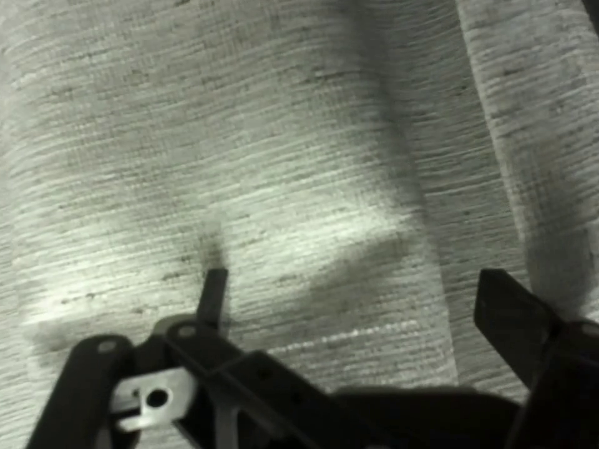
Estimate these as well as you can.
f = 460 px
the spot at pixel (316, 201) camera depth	159 mm
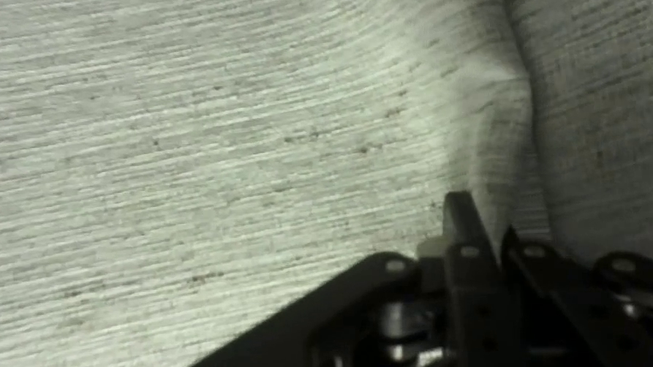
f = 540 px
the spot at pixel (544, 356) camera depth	94 mm
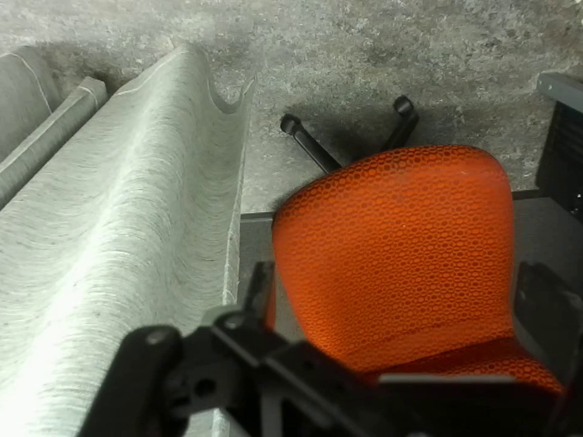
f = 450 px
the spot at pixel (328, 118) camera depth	1374 mm
